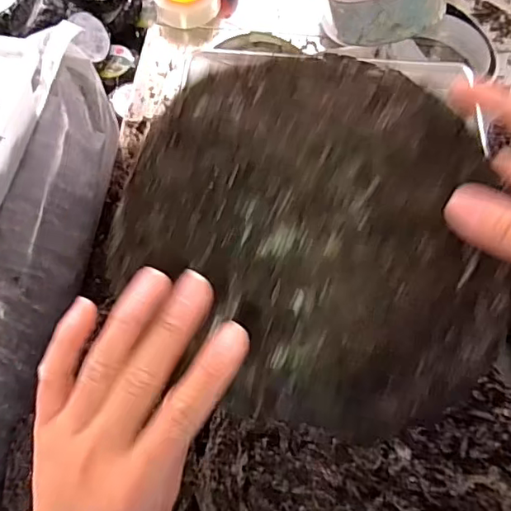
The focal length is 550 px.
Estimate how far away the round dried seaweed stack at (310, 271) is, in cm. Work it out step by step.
Opposite edges: (107, 273), (510, 273)
True size ≈ 20.3 cm
Size in the image = 510 − 107 = 403 px
Depth = focal length × true size ÷ size in the image = 550 × 20.3 ÷ 403 = 27.7 cm
